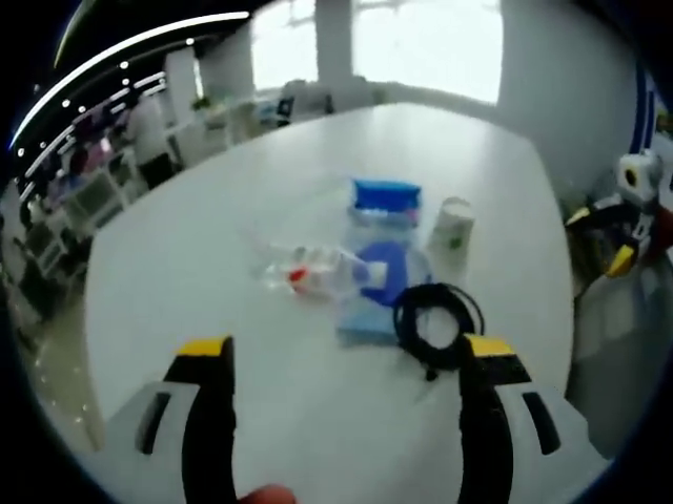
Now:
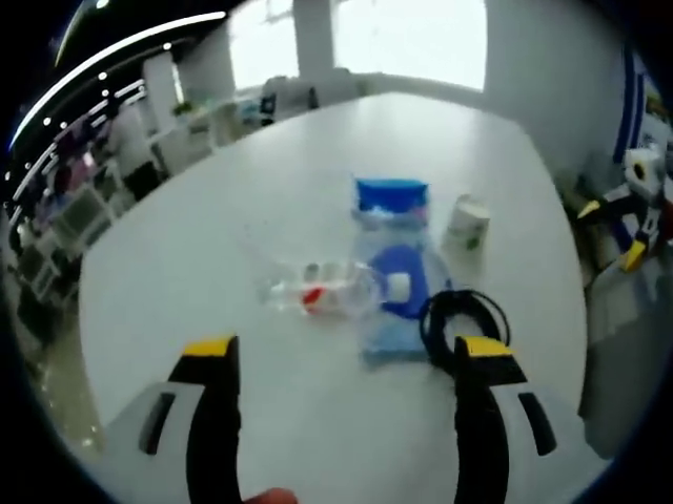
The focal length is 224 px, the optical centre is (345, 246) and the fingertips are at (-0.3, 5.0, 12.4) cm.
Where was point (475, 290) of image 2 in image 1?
[452, 284]
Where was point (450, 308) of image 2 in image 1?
[428, 300]
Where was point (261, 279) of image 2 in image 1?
[257, 265]
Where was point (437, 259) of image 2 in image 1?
[421, 257]
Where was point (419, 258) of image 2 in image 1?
[403, 254]
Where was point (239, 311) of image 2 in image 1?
[235, 296]
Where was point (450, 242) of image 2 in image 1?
[436, 242]
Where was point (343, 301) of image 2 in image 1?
[326, 283]
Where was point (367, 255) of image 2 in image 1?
[356, 247]
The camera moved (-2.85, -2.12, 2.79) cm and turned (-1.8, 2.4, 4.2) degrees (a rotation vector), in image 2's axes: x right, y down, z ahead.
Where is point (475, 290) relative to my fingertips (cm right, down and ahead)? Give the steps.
In image 1: (452, 284)
Lens distortion: too large to triangulate
Depth ≈ 26.1 cm
Right of the camera ≈ 17.7 cm
Down from the camera ≈ 5.9 cm
From the fingertips = (right, down, depth) - fingertips = (17.7, 5.9, 26.1) - (-0.3, 5.0, 12.4) = (18.0, 0.9, 13.7) cm
Would closing now pinch that exact spot? no
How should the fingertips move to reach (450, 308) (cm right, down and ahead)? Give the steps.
In image 1: (428, 300)
Lens distortion: too large to triangulate
Depth ≈ 23.0 cm
Right of the camera ≈ 12.1 cm
Down from the camera ≈ 7.1 cm
From the fingertips = (right, down, depth) - fingertips = (12.1, 7.1, 23.0) - (-0.3, 5.0, 12.4) = (12.4, 2.1, 10.6) cm
Would closing now pinch that exact spot? no
